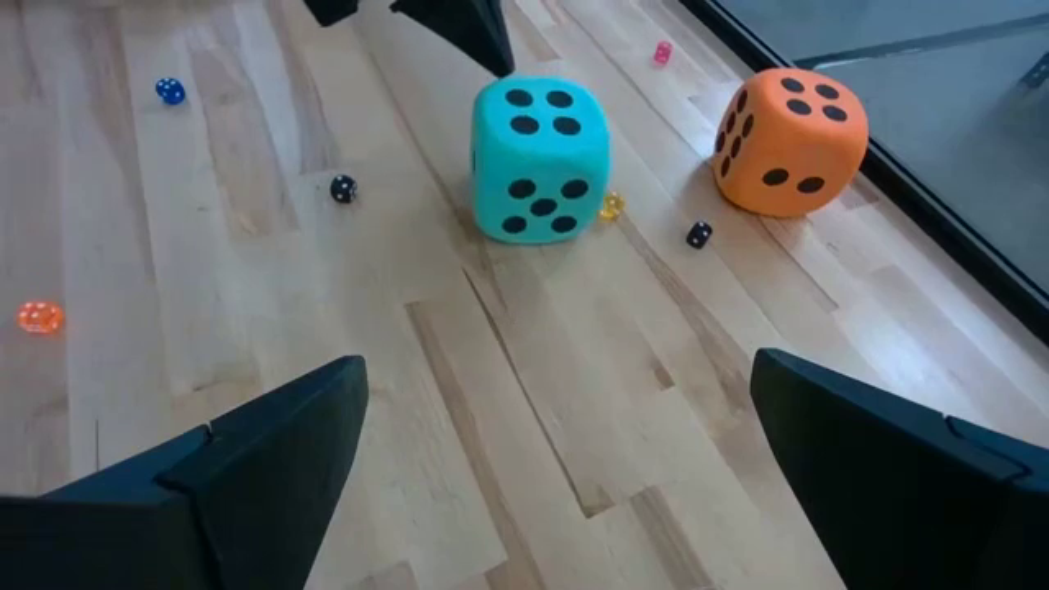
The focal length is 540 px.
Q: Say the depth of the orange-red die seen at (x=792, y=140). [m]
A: 0.355 metres or so.
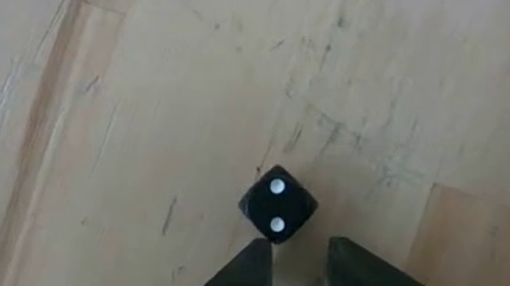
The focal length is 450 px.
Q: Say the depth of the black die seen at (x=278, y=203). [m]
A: 0.103 metres or so.
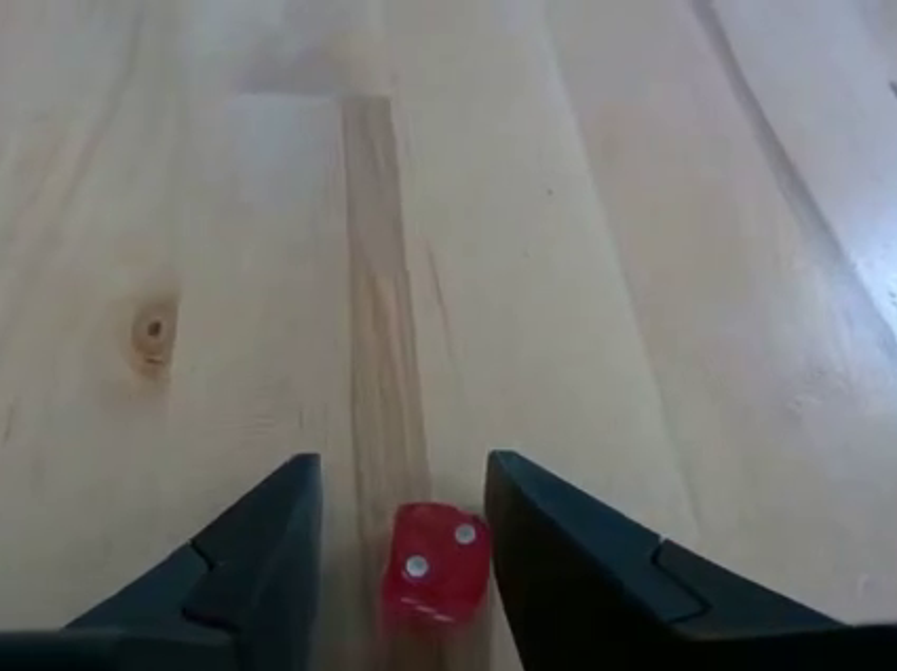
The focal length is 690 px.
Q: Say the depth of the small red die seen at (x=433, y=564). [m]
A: 0.092 metres or so.
